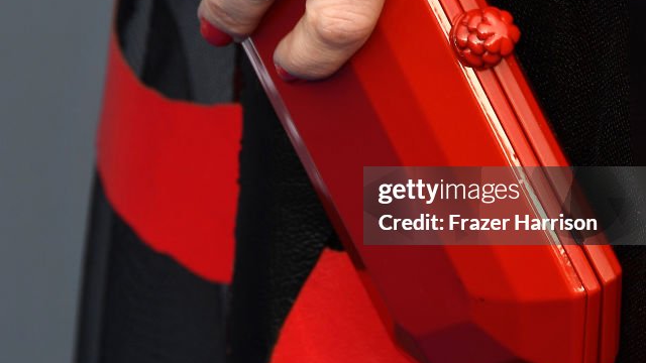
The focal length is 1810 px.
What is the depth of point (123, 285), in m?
0.597
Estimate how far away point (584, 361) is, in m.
0.454
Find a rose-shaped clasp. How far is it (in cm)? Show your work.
Position in the image: (483, 36)
Opposite edges: (452, 46), (516, 26)
Apparent span = √((516 − 452)² + (46 − 26)²) = 67 px
Physical span ≈ 1.7 cm
Depth = focal length × physical span / apparent span = 1810 × 1.7 / 67 = 45.9 cm
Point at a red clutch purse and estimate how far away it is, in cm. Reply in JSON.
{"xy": [446, 124], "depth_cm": 45.9}
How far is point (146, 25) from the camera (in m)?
0.600
